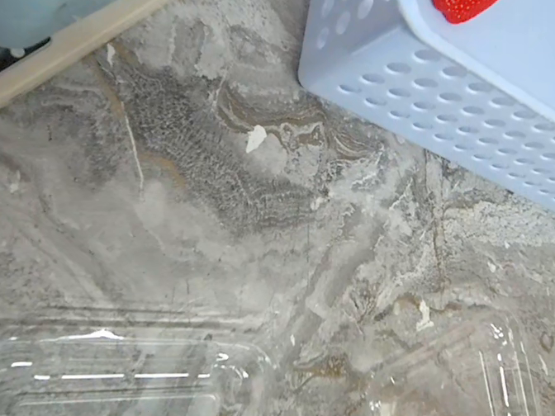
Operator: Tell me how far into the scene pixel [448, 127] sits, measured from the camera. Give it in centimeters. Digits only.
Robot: 24.4
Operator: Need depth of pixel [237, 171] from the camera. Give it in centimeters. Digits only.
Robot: 22.6
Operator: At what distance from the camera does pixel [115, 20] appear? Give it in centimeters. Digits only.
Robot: 19.5
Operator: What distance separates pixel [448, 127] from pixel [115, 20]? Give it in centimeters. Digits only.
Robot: 14.3
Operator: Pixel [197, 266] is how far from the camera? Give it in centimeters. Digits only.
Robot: 21.4
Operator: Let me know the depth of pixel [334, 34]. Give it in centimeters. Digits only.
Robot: 21.7
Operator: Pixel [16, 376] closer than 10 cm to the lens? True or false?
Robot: false
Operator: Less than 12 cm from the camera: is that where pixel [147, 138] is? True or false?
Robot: false
